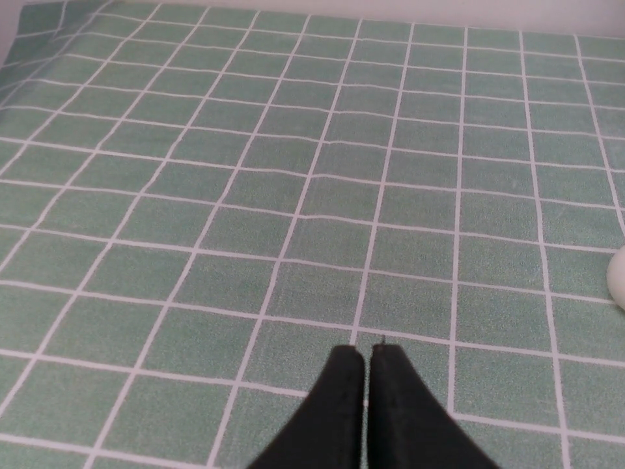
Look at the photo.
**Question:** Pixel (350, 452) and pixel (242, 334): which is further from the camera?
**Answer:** pixel (242, 334)

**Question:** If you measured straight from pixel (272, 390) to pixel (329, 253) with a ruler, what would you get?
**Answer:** 89 mm

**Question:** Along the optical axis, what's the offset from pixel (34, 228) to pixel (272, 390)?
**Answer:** -78 mm

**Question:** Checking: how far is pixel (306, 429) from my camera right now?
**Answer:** 83 mm

